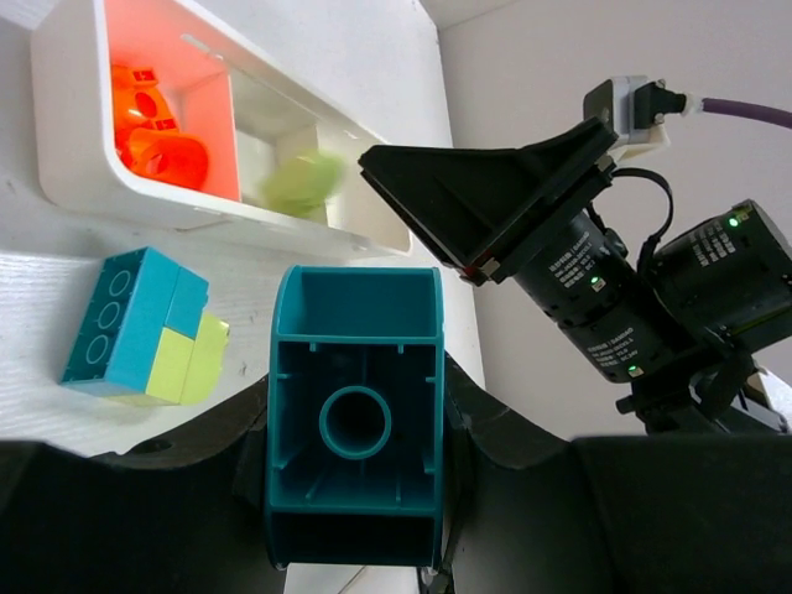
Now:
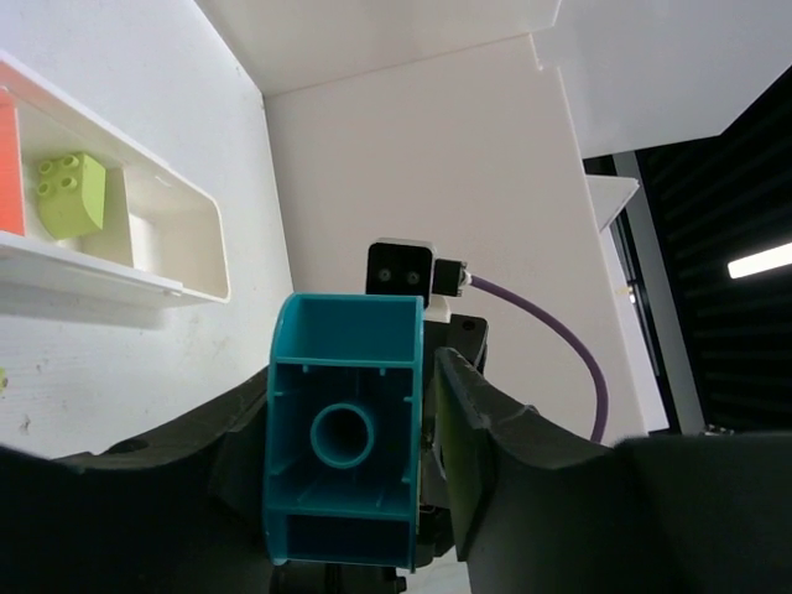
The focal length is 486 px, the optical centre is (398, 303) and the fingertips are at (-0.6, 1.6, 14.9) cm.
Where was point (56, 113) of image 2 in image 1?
[262, 76]
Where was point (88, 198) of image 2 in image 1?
[289, 158]
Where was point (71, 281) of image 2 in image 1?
[276, 240]
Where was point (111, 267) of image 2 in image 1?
[308, 226]
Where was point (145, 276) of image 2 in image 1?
[336, 233]
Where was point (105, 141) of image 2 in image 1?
[299, 97]
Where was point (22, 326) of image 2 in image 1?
[238, 280]
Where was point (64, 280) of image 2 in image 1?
[271, 239]
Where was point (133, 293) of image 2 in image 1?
[326, 249]
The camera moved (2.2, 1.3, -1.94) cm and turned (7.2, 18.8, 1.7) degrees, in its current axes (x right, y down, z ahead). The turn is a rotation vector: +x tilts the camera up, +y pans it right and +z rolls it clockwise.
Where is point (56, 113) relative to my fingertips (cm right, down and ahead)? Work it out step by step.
In image 1: (262, 76)
Lens distortion: small, but there's too little parallax to triangulate reliably
Depth ≈ 26.8 cm
Right of the camera ≈ -19.2 cm
Down from the camera ≈ -10.7 cm
Offset = (right, down, depth) - fingertips = (-19.2, -10.7, 26.8) - (-0.6, 1.6, 14.9) = (-18.6, -12.3, 11.9) cm
Would the fingertips close on that exact spot? no
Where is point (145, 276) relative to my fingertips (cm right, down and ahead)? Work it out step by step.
In image 1: (336, 233)
Lens distortion: small
With the camera's turn undone = (336, 233) rotated by (-7.2, -18.8, -1.7) degrees = (160, 296)
Disparity in y = 296 - 276 = 20 px
Pixels from centre = 296 - 303 = -7 px
Depth = (focal length × move down - pixels from centre × move ahead) / disparity = (486 × 1.3 - (-7) × (-1.94)) / 20 = (631.8 - 13.58) / 20 = 618.22 / 20 = 30.9 cm
Right of the camera ≈ -16.3 cm
Down from the camera ≈ -1.7 cm
Offset = (right, down, depth) - fingertips = (-16.3, -1.7, 30.9) - (-0.6, 1.6, 14.9) = (-15.7, -3.3, 16.0) cm
Would the fingertips close on that exact spot? no
